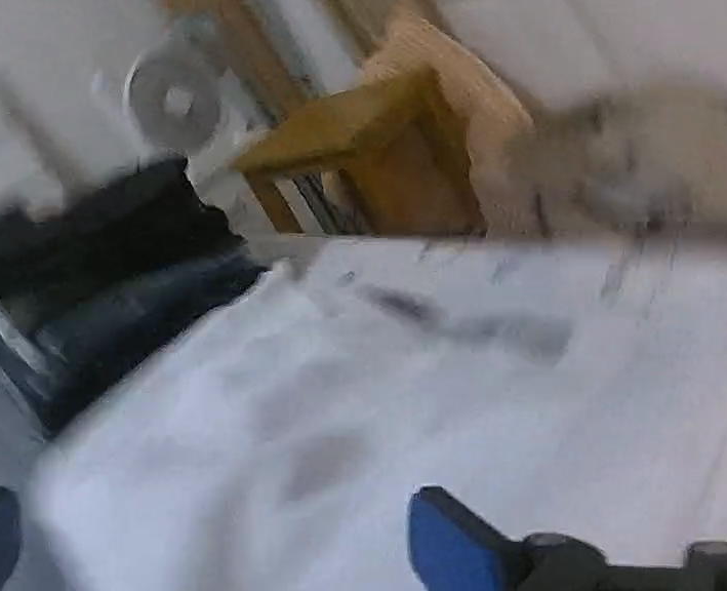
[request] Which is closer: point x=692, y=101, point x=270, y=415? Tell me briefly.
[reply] Closer: point x=270, y=415
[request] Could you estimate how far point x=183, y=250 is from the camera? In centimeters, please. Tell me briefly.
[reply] Maybe 77.7 cm.
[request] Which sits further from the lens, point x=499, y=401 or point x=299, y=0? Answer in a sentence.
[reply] That would be point x=299, y=0.
